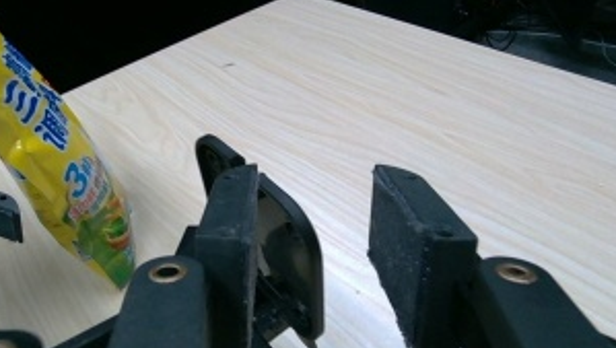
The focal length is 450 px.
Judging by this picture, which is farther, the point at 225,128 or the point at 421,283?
the point at 225,128

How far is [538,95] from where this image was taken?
0.45 metres

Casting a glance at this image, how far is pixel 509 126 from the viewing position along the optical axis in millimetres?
419

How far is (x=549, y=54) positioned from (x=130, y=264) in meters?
1.80

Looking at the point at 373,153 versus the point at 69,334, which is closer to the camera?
the point at 69,334

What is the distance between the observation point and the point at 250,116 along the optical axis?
0.46 meters

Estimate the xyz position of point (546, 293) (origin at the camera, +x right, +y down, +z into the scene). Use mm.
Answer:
(34, 17, 66)

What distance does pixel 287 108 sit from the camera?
1.519 feet

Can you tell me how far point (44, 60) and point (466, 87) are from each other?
1123mm

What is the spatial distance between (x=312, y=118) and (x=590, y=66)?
156.9 centimetres

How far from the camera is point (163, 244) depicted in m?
0.34

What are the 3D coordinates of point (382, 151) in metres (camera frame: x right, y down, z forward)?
(0.065, -0.020, 0.405)

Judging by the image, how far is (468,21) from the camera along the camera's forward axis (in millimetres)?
1675

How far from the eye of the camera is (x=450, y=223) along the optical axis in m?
0.08

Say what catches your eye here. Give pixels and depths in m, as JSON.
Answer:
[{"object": "lid", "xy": [285, 256], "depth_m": 0.158}]

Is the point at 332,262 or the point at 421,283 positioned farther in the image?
the point at 332,262

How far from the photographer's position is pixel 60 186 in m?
0.25

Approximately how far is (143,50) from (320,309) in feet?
4.52
